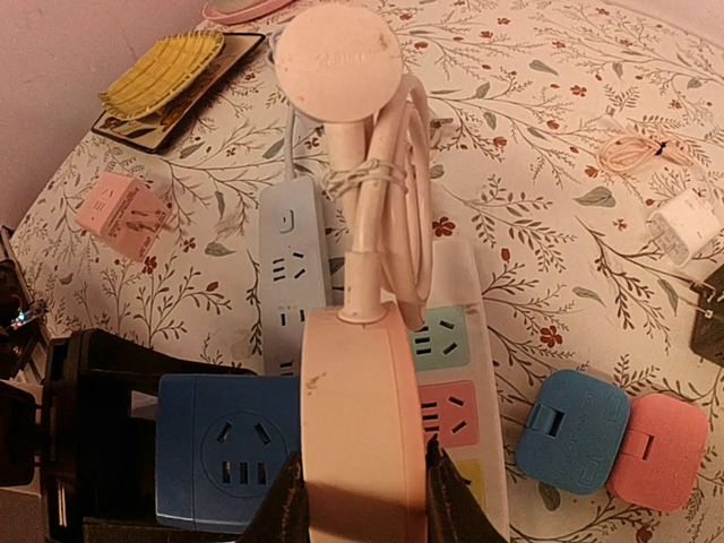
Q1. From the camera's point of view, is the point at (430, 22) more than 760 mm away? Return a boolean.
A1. false

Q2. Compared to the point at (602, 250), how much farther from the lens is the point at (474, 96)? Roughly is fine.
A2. 84 mm

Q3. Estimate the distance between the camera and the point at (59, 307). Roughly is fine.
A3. 325 mm

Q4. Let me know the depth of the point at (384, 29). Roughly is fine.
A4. 84 mm

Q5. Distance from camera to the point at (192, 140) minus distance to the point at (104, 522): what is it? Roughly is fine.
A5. 269 mm

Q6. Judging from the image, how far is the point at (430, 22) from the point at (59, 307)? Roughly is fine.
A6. 526 mm

